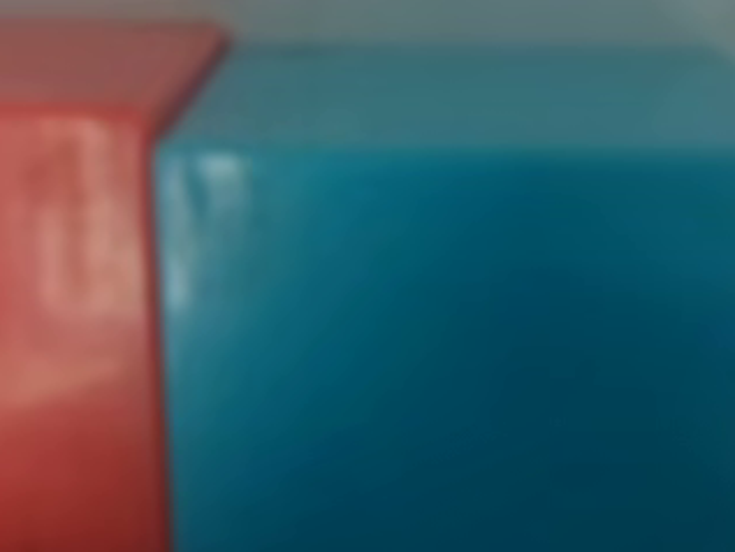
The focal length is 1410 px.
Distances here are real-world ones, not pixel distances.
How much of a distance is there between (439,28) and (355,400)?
4.5 cm

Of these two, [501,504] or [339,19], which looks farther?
[339,19]

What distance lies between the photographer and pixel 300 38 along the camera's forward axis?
4.69 inches

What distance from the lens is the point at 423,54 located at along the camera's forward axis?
0.381 feet

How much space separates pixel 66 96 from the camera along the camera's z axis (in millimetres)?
84

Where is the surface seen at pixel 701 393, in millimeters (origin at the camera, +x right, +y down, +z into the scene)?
(20, 7, 84)

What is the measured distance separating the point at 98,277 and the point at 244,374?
10 mm

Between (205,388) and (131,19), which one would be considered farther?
(131,19)

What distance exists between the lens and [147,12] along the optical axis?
119 mm

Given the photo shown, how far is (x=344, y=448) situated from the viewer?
0.085 meters

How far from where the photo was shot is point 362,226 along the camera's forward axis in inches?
3.20

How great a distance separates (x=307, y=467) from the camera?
3.37 inches

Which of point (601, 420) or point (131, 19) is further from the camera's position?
point (131, 19)

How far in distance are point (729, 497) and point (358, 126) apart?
0.032 m

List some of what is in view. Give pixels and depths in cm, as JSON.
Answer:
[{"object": "blue block", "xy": [508, 404], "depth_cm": 8.4}]

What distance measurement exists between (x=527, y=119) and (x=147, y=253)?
0.082 feet

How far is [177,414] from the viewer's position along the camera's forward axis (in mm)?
85

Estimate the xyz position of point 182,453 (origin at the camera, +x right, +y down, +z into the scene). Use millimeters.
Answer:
(-11, 11, 85)
